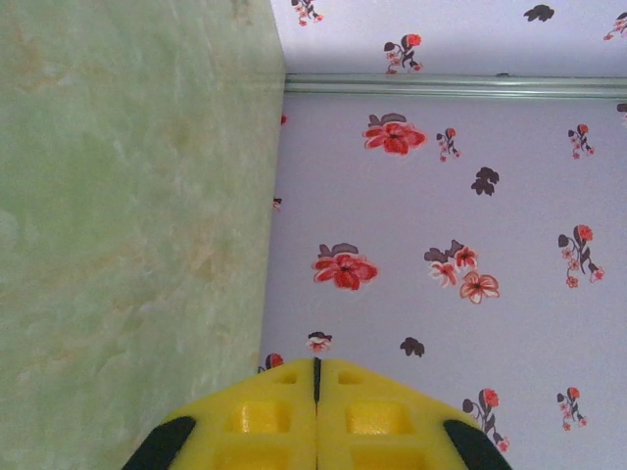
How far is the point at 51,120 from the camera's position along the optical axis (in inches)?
6.89

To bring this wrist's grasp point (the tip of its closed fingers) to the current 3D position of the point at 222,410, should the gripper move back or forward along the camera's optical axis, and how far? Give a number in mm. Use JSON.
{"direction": "back", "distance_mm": 30}

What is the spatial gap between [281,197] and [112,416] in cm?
54.2

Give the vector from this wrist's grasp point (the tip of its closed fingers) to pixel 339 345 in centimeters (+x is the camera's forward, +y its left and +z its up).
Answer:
(59.0, -4.5, -16.7)

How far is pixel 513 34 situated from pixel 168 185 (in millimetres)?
616

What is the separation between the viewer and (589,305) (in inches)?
26.34

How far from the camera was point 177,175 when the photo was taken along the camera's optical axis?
306mm

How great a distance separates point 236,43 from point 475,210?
506mm

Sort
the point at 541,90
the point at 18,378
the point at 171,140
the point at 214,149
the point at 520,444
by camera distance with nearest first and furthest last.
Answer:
1. the point at 18,378
2. the point at 171,140
3. the point at 214,149
4. the point at 520,444
5. the point at 541,90

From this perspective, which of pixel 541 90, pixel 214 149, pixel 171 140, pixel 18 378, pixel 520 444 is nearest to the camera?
pixel 18 378

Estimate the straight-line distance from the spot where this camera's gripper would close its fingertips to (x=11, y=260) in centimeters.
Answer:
14.2

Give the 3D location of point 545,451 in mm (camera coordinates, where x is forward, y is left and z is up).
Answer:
(633, -385, -361)

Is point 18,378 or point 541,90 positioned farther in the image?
point 541,90

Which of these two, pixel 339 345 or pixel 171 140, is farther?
pixel 339 345

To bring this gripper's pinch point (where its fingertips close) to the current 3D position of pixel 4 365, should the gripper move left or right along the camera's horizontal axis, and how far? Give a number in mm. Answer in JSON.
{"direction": "left", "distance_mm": 129}

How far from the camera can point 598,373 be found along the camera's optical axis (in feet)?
2.127

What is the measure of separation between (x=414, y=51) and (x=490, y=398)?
24.20 inches

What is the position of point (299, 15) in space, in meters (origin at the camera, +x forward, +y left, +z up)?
(0.606, 0.023, 0.348)

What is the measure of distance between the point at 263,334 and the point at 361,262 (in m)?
0.220

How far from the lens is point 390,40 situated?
0.651m

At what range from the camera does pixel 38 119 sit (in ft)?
0.552

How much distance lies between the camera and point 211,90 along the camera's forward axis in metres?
0.365

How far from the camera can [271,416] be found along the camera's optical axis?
72 mm

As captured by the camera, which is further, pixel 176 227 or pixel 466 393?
pixel 466 393

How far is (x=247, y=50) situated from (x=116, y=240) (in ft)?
1.126

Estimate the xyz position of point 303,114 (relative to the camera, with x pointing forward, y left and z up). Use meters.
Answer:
(0.765, 0.021, 0.240)

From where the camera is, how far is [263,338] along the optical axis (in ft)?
2.273
